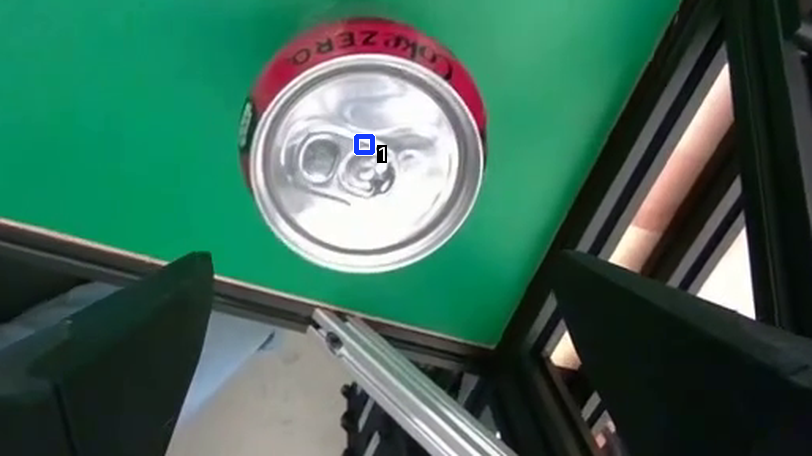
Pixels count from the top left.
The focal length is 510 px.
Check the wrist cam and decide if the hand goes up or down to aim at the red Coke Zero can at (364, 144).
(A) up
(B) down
(A) up
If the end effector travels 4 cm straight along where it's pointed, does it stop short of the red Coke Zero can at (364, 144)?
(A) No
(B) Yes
(A) No
